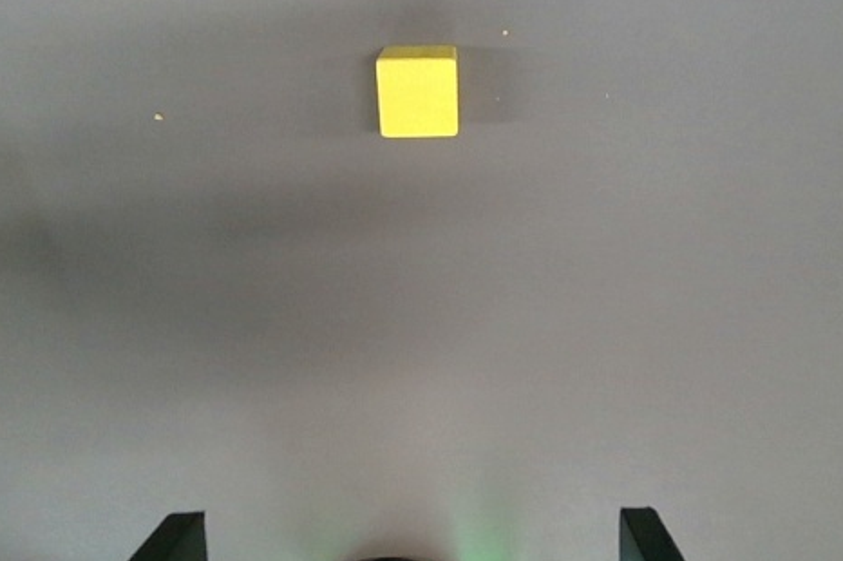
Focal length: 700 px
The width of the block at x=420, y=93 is 52 millimeters.
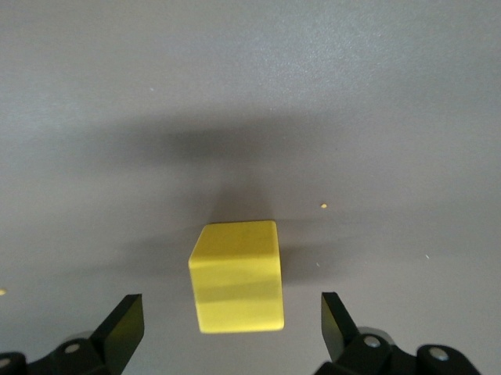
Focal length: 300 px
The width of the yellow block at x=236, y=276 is 50 millimeters.
